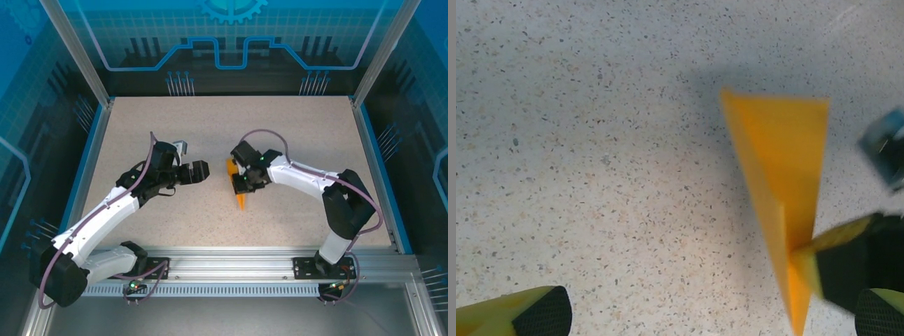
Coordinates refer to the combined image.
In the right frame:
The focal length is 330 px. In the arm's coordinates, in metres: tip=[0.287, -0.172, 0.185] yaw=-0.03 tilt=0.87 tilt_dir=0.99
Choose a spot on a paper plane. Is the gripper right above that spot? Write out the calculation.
Paper plane: pixel (784, 194)
Going straight down, the gripper lands at: (588, 278)
Error right in the image ≈ 0.120 m
Error up in the image ≈ 0.062 m
Image right, in the arm's axes = (cos(yaw), sin(yaw)) = (cos(-0.03), sin(-0.03)) = (1.000, -0.030)
Image up, in the arm's axes = (-sin(yaw), cos(yaw)) = (0.030, 1.000)
Move = error right × image right + error up × image up = 0.120 × (1.000, -0.030) + 0.062 × (0.030, 1.000) = (0.122, 0.058) m
New position = tip + move = (0.287, -0.172) + (0.122, 0.058) = (0.409, -0.114) m
Distance to move = √(0.122² + 0.058²) = 0.135 m
Lined up (within 0.02 m)? 0.135 ≥ 0.02, so no
